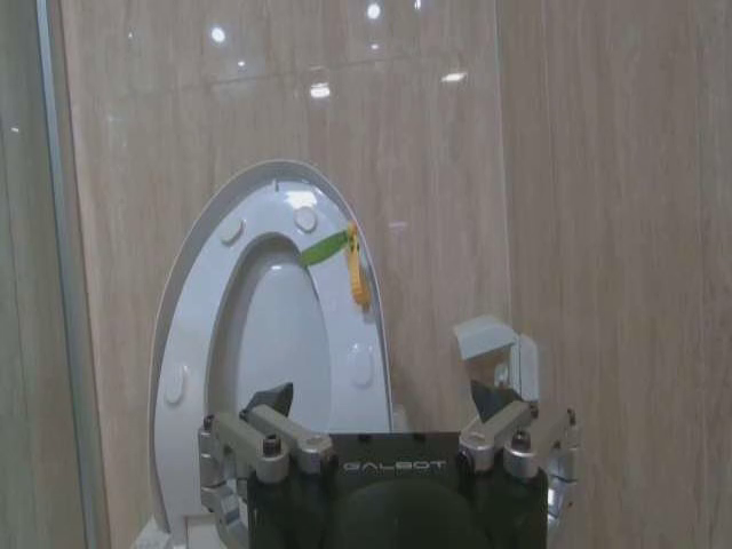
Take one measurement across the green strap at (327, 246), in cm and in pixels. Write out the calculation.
Actual size ≈ 8.2 cm
Opposite edges: (301, 262), (347, 236)
Size in the image = √((347 - 301)² + (262 - 236)²) = 53 px
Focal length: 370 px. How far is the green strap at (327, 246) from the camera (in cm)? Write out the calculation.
Depth = focal length × actual size / size in the image = 370 × 8.2 / 53 = 57.2 cm
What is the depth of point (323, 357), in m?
0.623
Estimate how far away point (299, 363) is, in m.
0.628
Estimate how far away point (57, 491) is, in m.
0.891
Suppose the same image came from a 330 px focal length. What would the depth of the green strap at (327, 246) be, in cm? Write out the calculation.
Depth = focal length × actual size / size in the image = 330 × 8.2 / 53 = 51.1 cm
